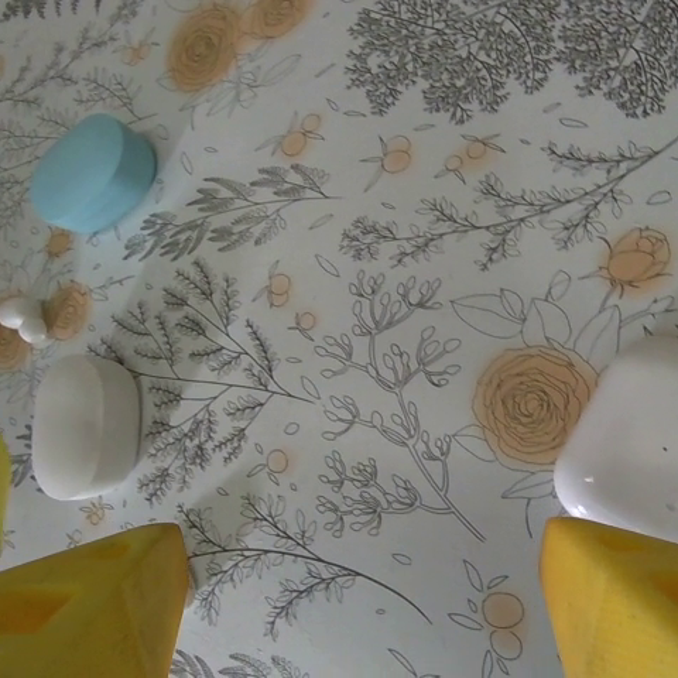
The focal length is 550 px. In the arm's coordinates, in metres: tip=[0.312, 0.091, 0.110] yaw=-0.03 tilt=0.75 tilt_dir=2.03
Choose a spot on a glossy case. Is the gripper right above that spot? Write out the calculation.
Glossy case: pixel (671, 438)
Going straight down, the gripper lands at: (479, 501)
Offset right in the image ≈ 0.056 m
Offset up in the image ≈ 0.019 m
Image right, in the arm's axes = (cos(yaw), sin(yaw)) = (cos(-0.03), sin(-0.03)) = (1.000, -0.030)
Image up, in the arm's axes = (-sin(yaw), cos(yaw)) = (0.030, 1.000)
Move = offset right × image right + offset up × image up = 0.056 × (1.000, -0.030) + 0.019 × (0.030, 1.000) = (0.057, 0.017) m
Goal = tip + move = (0.312, 0.091) + (0.057, 0.017) = (0.369, 0.108) m
Distance to move = √(0.057² + 0.017²) = 0.059 m
Lined up (within 0.02 m)? 0.059 ≥ 0.02, so no
